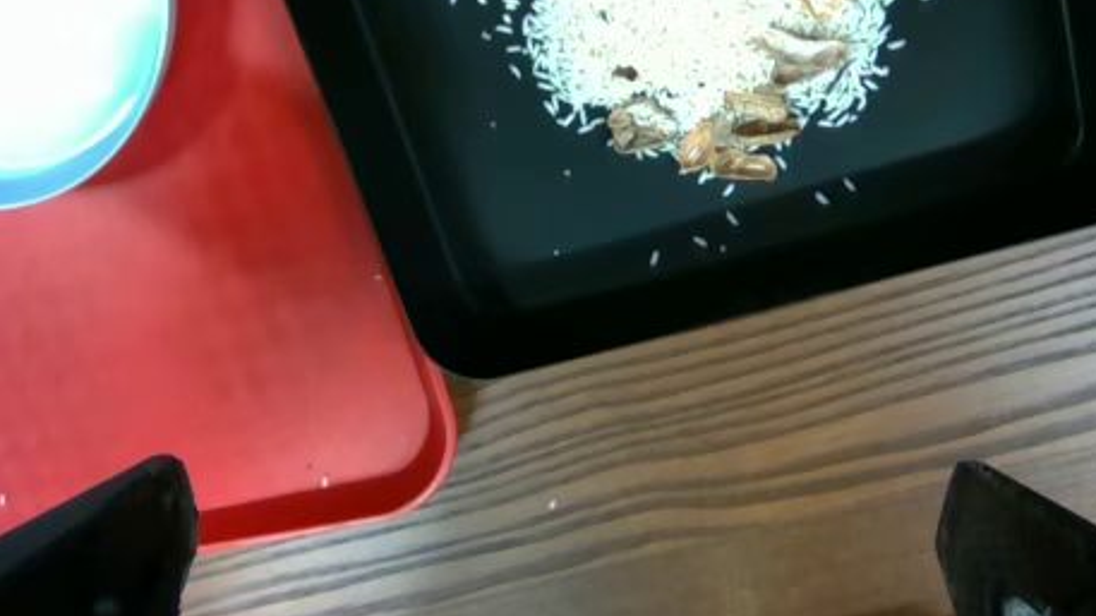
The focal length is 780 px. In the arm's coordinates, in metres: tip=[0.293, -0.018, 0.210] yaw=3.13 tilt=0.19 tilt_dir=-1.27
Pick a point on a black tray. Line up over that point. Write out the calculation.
Black tray: pixel (1013, 142)
Going straight down, the gripper lands at: (601, 165)
Error right in the picture ≈ 0.153 m
Error up in the picture ≈ 0.012 m
Picture right, in the arm's axes = (cos(yaw), sin(yaw)) = (cos(3.13), sin(3.13)) = (-1.000, 0.012)
Picture up, in the arm's axes = (-sin(yaw), cos(yaw)) = (-0.012, -1.000)
Move = error right · picture right + error up · picture up = 0.153 · (-1.000, 0.012) + 0.012 · (-0.012, -1.000) = (-0.153, -0.010) m
New position = tip + move = (0.293, -0.018) + (-0.153, -0.010) = (0.140, -0.028) m
Length of the move = √((-0.153)² + (-0.010)²) = 0.153 m
Already lined up (within 0.02 m)? 0.153 ≥ 0.02, so no
